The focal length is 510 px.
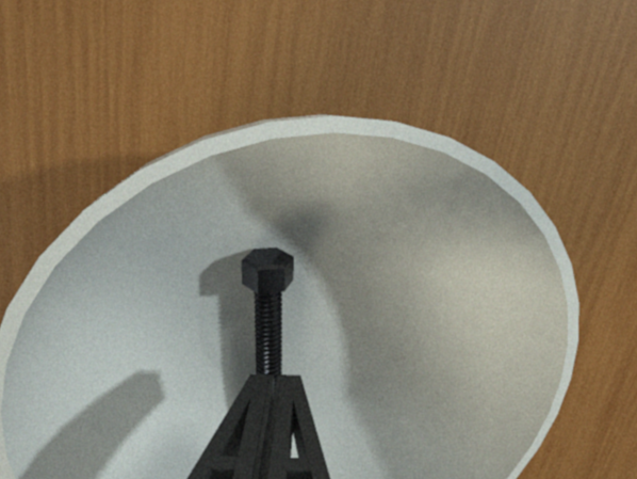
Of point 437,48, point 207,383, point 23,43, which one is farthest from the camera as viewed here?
point 207,383

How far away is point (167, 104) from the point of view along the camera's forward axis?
0.422 feet

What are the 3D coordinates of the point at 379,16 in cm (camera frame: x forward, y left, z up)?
(13.2, -1.6, 5.7)

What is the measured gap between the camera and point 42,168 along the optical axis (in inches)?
5.03

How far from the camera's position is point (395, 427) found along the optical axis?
0.557 ft

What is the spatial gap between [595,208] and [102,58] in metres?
0.16

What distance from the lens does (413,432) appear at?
16.8cm

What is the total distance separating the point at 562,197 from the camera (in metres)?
0.17

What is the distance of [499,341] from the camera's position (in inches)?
5.98

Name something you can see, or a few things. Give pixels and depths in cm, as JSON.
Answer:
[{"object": "bolt", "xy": [267, 285], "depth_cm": 13.6}, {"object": "bowl", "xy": [371, 315], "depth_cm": 16.4}]

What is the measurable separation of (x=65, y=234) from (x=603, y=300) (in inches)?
7.17

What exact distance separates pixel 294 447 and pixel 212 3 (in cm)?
13.4

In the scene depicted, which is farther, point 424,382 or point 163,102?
point 424,382

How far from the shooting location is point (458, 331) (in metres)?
0.16

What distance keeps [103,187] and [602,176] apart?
153 mm

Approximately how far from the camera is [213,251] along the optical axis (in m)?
0.14

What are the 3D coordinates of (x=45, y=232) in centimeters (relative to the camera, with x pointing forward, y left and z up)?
(13.4, 7.1, 0.2)

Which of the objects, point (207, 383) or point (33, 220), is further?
point (207, 383)
